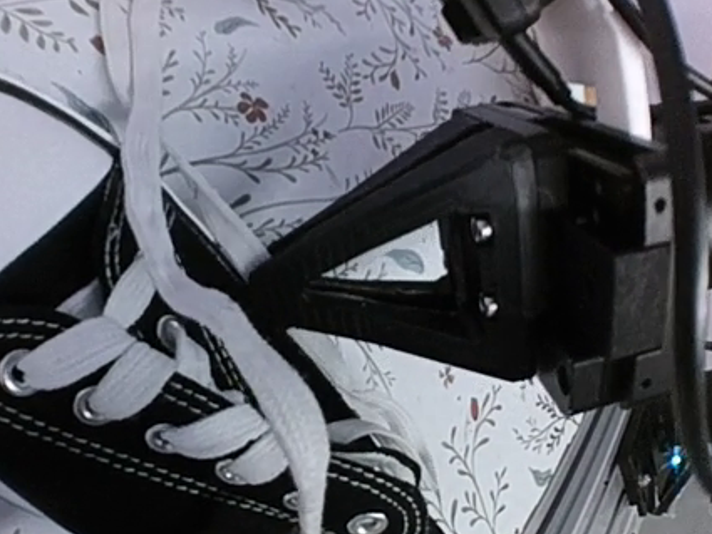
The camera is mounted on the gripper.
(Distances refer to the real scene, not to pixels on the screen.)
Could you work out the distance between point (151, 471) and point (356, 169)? 6 inches
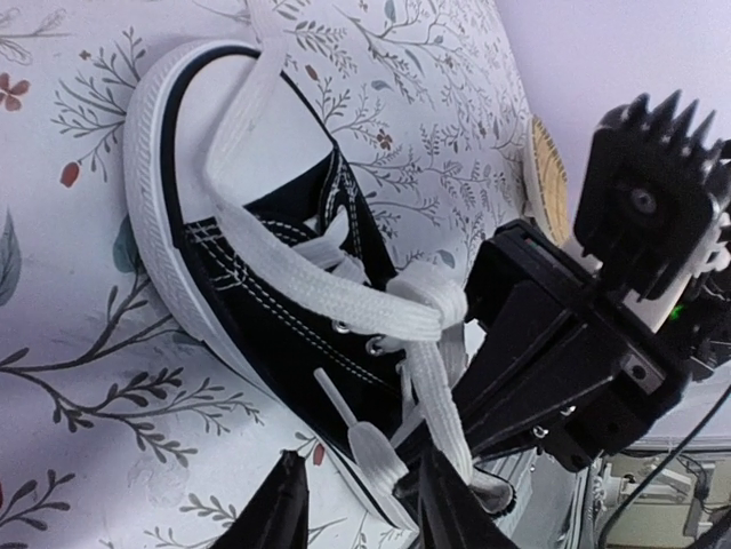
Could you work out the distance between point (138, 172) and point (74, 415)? 3 inches
